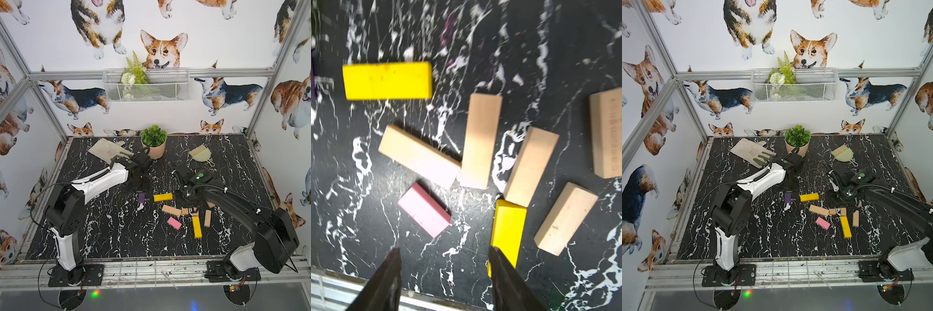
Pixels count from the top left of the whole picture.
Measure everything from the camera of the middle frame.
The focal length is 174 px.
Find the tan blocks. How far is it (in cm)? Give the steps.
Pixel: (480, 139)
Opposite edges: (465, 138), (495, 143)
Apparent size = √((495 − 465)² + (143 − 138)²) = 30 px
True size ≈ 3.0 cm
Distance = focal length × true size ÷ apparent size = 174 × 3.0 ÷ 30 = 17.4 cm
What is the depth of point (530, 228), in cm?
20.5
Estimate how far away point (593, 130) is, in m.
0.168
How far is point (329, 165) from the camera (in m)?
0.223
